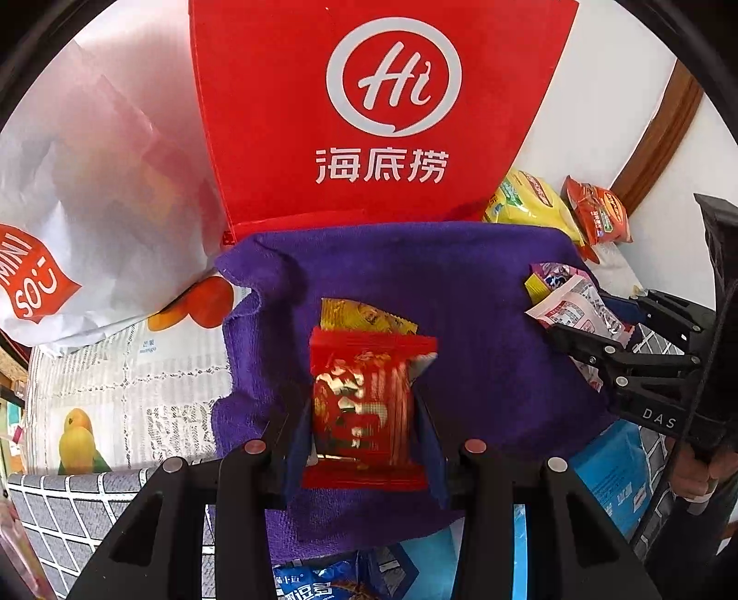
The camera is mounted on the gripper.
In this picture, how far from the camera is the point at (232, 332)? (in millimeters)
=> Somewhere near 157 mm.
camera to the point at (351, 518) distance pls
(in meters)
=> Somewhere near 0.119 m.
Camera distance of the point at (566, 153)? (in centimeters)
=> Estimated at 29.8 cm.
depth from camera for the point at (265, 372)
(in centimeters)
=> Depth: 14.7 cm.
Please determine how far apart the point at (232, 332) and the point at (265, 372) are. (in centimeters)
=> Close to 3.4 cm.
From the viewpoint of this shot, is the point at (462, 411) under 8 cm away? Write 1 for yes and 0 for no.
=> 0
